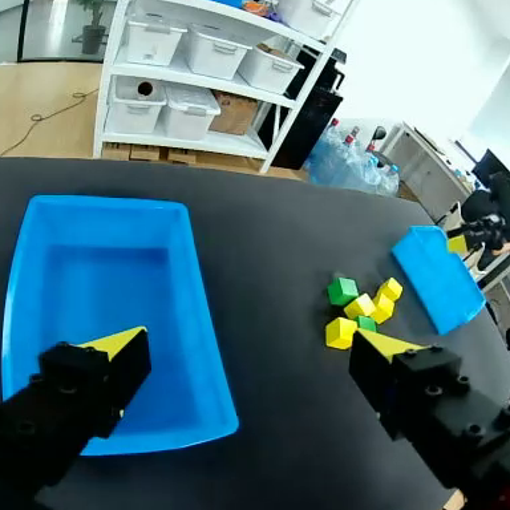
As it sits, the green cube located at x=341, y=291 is 2.8cm tall.
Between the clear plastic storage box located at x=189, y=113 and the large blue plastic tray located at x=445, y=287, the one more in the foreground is the large blue plastic tray.
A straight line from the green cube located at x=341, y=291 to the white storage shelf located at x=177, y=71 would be 129.3cm long.
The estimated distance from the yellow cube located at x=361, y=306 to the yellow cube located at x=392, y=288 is 9.4cm.
